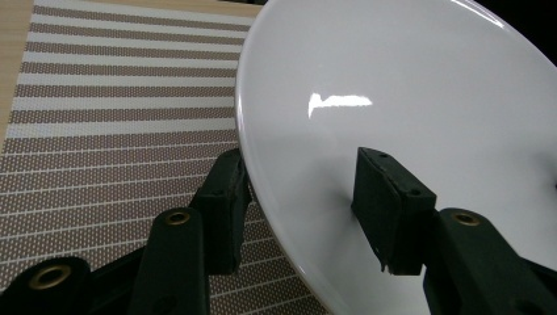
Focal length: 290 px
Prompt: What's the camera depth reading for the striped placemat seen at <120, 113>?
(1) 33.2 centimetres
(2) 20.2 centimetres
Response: 2

